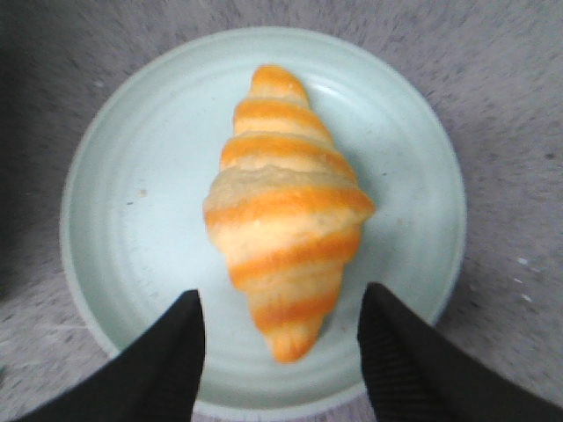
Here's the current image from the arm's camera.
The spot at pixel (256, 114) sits 22.7 centimeters from the camera.
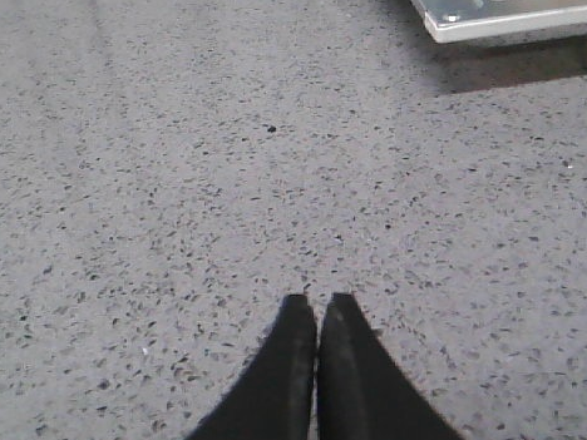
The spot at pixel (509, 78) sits 26.8 centimeters from the camera.
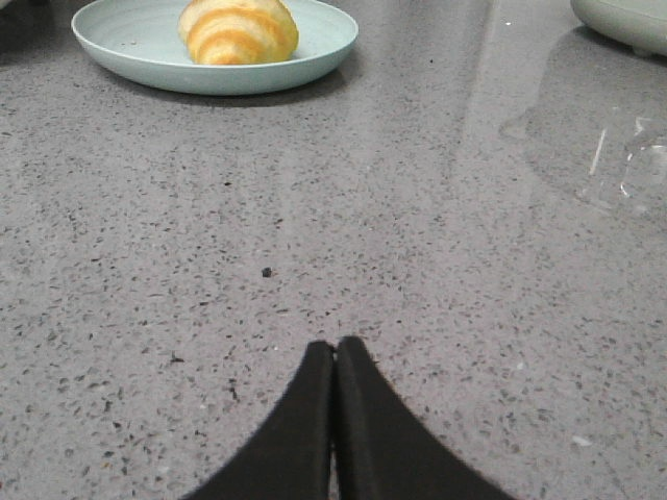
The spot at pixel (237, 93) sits 32.2 centimeters from the camera.
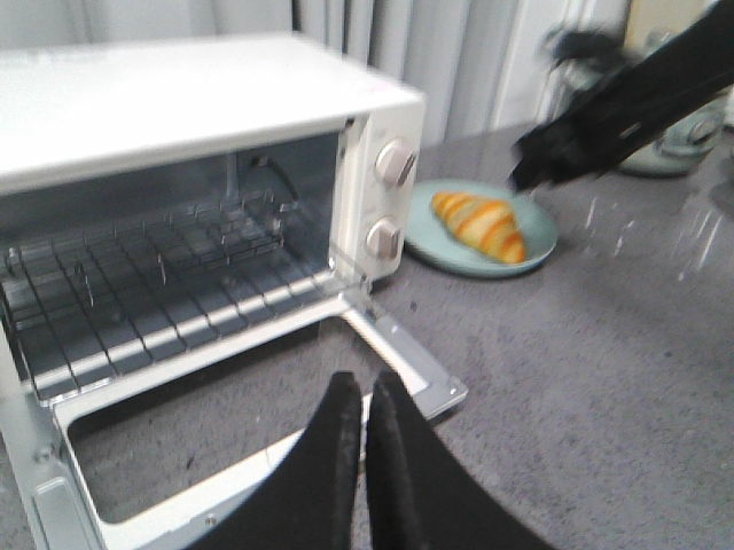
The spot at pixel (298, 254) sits 54.9 centimeters from the camera.
